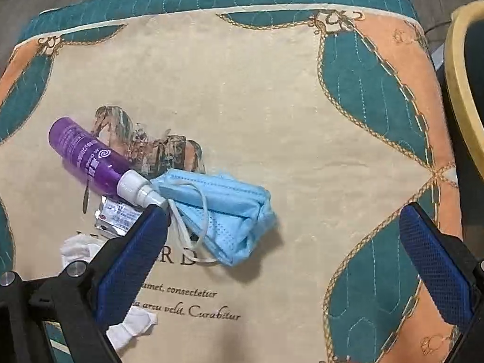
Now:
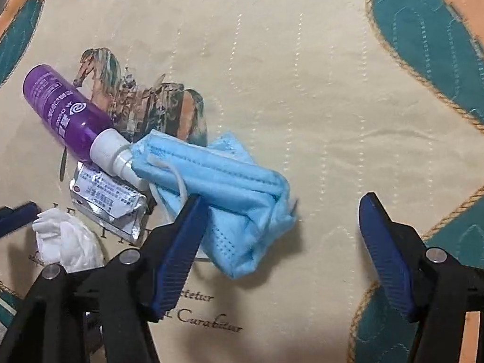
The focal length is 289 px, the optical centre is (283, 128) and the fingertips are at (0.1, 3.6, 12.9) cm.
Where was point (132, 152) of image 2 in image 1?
[152, 186]
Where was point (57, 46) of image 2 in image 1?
[70, 101]
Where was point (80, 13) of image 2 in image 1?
[90, 74]
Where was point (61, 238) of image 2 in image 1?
[90, 255]
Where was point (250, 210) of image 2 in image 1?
[245, 210]
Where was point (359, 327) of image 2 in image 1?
[329, 306]
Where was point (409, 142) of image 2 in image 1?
[352, 169]
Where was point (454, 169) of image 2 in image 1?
[388, 186]
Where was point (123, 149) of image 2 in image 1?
[144, 184]
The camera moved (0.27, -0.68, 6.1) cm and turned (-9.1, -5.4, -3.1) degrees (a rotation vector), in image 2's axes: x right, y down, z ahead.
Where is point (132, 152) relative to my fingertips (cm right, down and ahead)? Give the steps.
Match in image 1: (152, 186)
Lens distortion: significant, but it mostly cancels in the depth
Corrected for the turn = (152, 186) rotated by (9.1, 5.4, 3.1) degrees = (184, 132)
Shift in x = 184 - 132 = 52 px
Pixels from centre = 184 - 283 = -99 px
Depth = (focal length · move right - pixels from centre · move ahead) / shift = (289 · 0.27 - (-99) · 6.1) / 52 = (78.03 - (-603.9)) / 52 = 681.93 / 52 = 13.1 cm
Right of the camera ≈ -7.6 cm
Down from the camera ≈ 1.2 cm
From the fingertips = (right, down, depth) - fingertips = (-7.6, 1.2, 13.1) - (0.1, 3.6, 12.9) = (-7.7, -2.4, 0.2) cm
Between the fingers? no
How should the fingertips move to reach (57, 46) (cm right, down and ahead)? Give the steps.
Match in image 1: (70, 101)
Lens distortion: too large to triangulate
Depth by eye ≈ 17.8 cm
Right of the camera ≈ -18.8 cm
Down from the camera ≈ -6.8 cm
From the fingertips = (right, down, depth) - fingertips = (-18.8, -6.8, 17.8) - (0.1, 3.6, 12.9) = (-18.9, -10.4, 4.9) cm
Between the fingers? no
